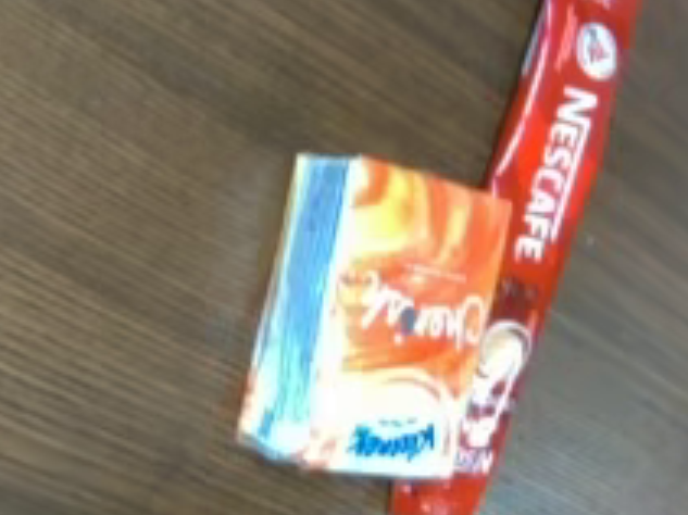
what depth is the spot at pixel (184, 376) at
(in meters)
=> Somewhere near 0.263 meters.
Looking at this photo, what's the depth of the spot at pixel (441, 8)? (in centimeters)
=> Roughly 29.7 centimeters.
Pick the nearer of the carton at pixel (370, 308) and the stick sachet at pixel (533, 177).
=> Closer: the carton
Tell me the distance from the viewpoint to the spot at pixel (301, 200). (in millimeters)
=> It's roughly 268 millimeters from the lens.
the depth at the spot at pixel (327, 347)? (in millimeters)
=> Approximately 250 millimeters.
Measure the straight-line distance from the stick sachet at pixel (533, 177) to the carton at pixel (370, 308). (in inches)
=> 3.0 inches or so.
